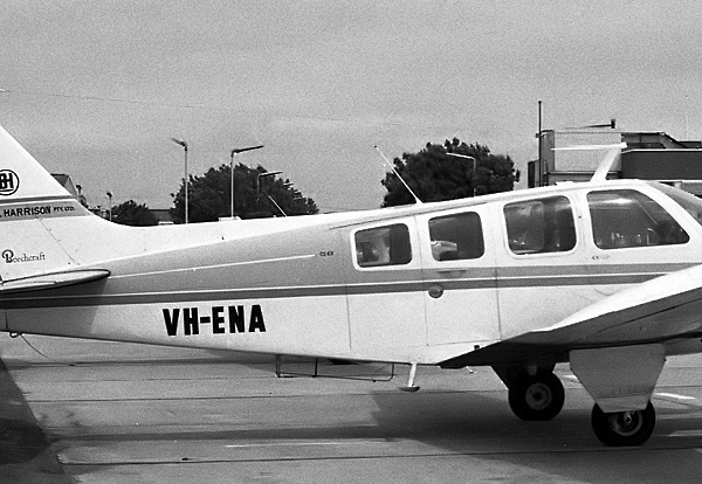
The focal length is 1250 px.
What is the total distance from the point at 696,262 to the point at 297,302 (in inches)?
144

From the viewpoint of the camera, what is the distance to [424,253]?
11.5m

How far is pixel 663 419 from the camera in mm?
13307

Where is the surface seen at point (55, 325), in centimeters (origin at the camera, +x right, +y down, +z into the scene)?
(-267, 76, 1141)

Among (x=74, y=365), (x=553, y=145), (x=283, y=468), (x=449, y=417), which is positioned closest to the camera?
(x=283, y=468)

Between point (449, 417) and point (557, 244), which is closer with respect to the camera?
point (557, 244)

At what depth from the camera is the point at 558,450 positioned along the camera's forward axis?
1120cm

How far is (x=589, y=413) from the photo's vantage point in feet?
45.2

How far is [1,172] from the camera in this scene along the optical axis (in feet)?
39.5

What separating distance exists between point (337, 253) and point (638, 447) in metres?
3.28

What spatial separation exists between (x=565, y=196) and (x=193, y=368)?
32.0 feet

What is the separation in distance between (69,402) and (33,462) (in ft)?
14.9

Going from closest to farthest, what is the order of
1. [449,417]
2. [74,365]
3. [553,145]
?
[449,417]
[74,365]
[553,145]

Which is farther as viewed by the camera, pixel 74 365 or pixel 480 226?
pixel 74 365

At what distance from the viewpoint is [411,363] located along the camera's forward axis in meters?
11.5

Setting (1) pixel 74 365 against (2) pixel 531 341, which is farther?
(1) pixel 74 365

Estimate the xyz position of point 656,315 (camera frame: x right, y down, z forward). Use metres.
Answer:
(2.56, 0.61, 10.34)

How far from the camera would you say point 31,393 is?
16619mm

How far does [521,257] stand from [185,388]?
6.89 metres

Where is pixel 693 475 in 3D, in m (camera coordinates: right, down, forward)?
(2.76, 1.88, 9.91)

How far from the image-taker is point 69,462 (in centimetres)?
1094

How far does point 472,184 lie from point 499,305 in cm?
6398

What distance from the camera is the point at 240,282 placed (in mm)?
11466
